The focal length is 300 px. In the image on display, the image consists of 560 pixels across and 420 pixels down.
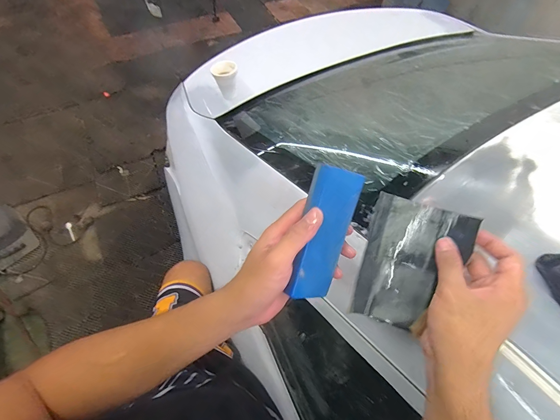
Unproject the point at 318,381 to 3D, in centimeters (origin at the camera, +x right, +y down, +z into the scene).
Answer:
(6.8, 30.0, 52.7)

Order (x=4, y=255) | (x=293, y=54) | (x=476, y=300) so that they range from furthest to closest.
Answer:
(x=4, y=255)
(x=293, y=54)
(x=476, y=300)

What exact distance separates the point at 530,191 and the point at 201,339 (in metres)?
0.500

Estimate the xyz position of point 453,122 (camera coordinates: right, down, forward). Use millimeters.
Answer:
(347, -175, 603)

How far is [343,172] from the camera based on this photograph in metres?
0.300

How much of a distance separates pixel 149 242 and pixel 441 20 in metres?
1.798

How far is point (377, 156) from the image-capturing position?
1.906ft

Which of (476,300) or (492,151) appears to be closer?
(476,300)

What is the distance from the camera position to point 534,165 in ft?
1.575

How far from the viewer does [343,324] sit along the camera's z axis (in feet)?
1.523

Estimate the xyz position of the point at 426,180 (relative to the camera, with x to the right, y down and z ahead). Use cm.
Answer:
(24.8, -5.0, 50.9)

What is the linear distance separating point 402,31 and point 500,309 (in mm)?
1230

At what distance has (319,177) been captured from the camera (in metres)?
0.303

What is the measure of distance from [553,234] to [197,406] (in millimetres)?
510

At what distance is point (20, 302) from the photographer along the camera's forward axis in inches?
61.81

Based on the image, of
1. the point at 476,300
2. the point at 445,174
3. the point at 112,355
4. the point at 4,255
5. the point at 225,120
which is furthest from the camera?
the point at 4,255

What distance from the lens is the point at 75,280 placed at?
1.681 m

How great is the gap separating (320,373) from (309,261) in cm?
30.6

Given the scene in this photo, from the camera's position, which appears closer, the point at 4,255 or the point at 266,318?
the point at 266,318

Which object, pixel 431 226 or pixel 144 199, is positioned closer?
pixel 431 226

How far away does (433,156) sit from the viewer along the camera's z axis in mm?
544

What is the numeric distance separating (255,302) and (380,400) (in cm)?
28.4

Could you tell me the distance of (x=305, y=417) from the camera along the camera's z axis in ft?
1.860
